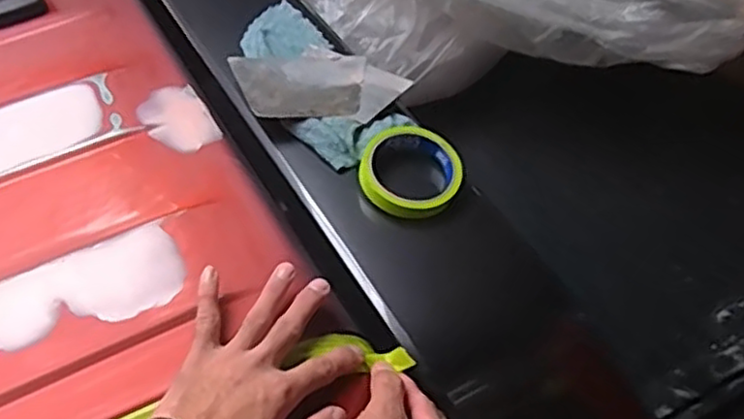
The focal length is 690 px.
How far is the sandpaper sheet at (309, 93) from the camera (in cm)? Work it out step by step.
Edge pixels: (233, 78), (411, 84)
Actual size ≈ 18.2 cm
Apparent size = √((411 − 233)² + (84 − 78)²) = 178 px
Distance = focal length × actual size / apparent size = 690 × 18.2 / 178 = 70.6 cm
